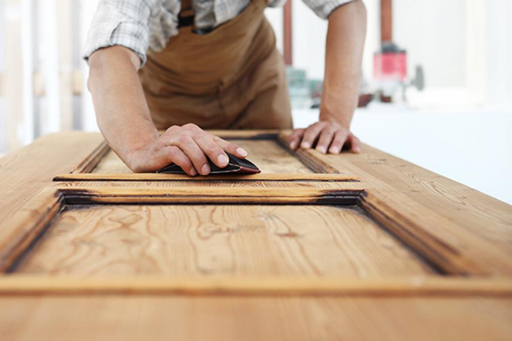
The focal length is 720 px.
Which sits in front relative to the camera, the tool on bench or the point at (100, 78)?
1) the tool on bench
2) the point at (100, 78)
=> 1) the tool on bench
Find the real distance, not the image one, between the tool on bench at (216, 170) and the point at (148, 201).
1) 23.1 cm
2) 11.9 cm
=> 2) 11.9 cm
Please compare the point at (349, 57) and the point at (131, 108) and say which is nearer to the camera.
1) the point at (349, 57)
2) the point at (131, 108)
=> 2) the point at (131, 108)
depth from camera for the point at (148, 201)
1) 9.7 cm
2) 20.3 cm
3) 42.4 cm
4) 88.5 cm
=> 4) 88.5 cm
